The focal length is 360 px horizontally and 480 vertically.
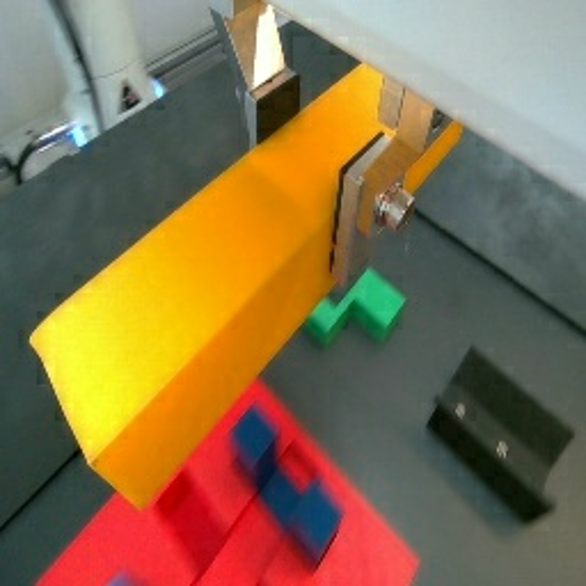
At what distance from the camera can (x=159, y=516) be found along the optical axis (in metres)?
0.32

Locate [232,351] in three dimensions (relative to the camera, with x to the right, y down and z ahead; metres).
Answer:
(-0.018, 0.014, 0.119)

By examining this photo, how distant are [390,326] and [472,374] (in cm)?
10.4

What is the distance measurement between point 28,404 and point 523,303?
0.62 meters

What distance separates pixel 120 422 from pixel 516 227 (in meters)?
0.57

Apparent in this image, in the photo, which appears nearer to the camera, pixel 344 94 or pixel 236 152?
pixel 344 94

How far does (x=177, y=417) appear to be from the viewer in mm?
111

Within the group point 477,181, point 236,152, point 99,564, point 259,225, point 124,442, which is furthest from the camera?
point 477,181

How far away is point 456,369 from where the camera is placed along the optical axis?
0.45m

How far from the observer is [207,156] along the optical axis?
475 mm

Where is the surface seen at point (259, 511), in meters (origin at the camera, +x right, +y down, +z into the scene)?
(-0.024, 0.150, 0.331)

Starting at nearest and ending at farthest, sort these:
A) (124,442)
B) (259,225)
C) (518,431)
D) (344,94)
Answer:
(124,442) < (259,225) < (344,94) < (518,431)

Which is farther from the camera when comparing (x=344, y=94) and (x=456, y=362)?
(x=456, y=362)

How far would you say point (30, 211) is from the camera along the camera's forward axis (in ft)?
1.21

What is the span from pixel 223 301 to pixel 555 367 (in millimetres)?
505

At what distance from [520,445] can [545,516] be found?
55 mm

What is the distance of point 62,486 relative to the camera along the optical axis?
38.3cm

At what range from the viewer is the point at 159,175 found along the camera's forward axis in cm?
44.0

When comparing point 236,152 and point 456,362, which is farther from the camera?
point 236,152

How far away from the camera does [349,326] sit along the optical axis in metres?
0.48

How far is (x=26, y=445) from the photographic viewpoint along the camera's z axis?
0.37m

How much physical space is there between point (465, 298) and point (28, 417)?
548 mm

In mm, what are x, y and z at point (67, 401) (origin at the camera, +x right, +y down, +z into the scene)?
(-60, 22, 97)
